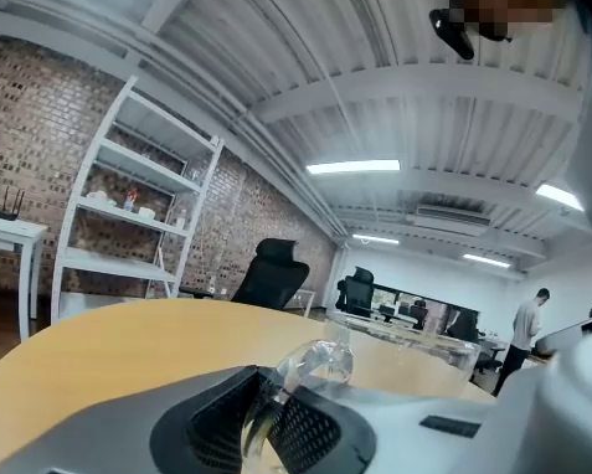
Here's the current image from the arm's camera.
Input: Please report the distance between the lens and the spot at pixel (241,149). I need it in m. Answer in a sentence.
Output: I'd say 2.58 m.
Input: So how far away from us is the spot at pixel (180,219) in this picture (m)? Answer in a sentence.
Output: It's roughly 1.45 m from the lens.
Input: How far is the spot at pixel (274,133) away from the spot at pixel (215,207) (m)? Tell me briefly.
Output: Roughly 1.51 m in a straight line.
Input: How far is the spot at pixel (274,133) from me, looking through this camera (m)? Tell me briefly.
Output: About 2.81 m.
Input: closer one? the spot at pixel (403,253) / the spot at pixel (215,207)
Answer in a sentence.
Output: It's the spot at pixel (215,207).
